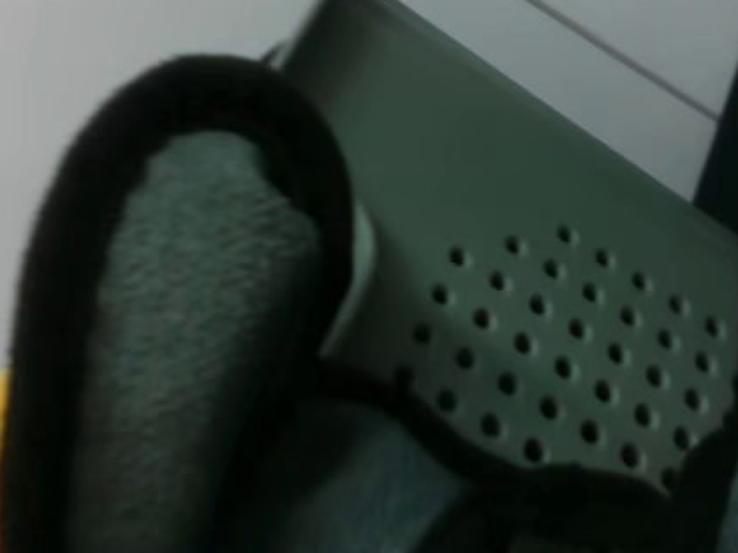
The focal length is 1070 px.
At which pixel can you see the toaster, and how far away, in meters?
no toaster visible
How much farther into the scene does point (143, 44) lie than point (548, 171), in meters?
roughly 0.216m
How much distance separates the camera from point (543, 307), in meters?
roughly 0.212m
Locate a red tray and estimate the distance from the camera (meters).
red tray not found
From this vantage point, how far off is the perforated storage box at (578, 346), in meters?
roughly 0.210m
